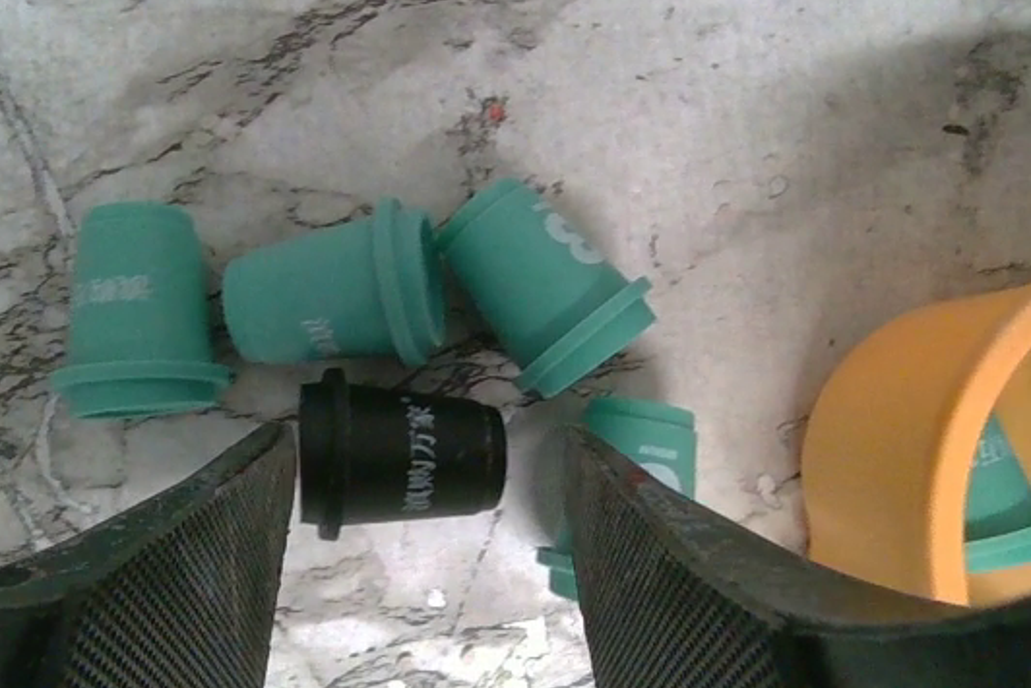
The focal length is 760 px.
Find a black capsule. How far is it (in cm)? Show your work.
Position in the image: (402, 452)
Opposite edges: (300, 456), (507, 451)
Span in the image = √((507 − 300)² + (456 − 451)²) = 207 px
Physical span ≈ 4.3 cm
Depth = focal length × physical span / span in the image = 760 × 4.3 / 207 = 15.8 cm
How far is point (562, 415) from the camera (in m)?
0.18
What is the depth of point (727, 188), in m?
0.19
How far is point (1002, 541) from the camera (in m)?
0.15
